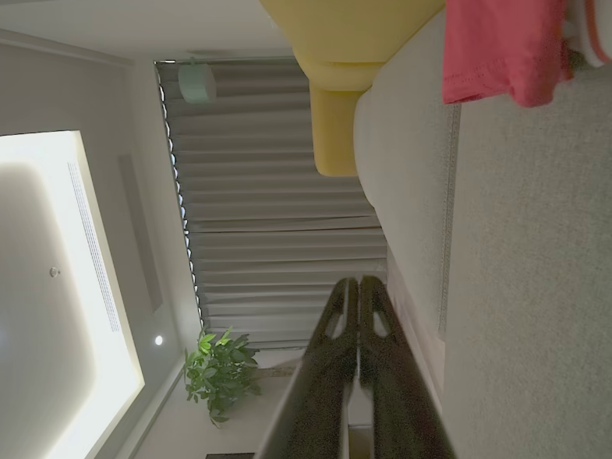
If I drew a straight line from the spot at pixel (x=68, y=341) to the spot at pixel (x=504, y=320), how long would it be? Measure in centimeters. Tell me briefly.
About 301.9 cm, straight-line.
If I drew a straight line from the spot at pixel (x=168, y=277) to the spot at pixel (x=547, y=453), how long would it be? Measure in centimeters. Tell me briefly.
About 422.4 cm, straight-line.
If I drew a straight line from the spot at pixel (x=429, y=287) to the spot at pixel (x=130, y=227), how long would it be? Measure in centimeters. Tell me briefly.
About 342.2 cm, straight-line.
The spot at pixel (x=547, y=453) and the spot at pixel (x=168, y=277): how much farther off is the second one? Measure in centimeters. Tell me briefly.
Close to 392.3 cm.
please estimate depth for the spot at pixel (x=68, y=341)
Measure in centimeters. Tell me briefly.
Somewhere near 265.2 cm.
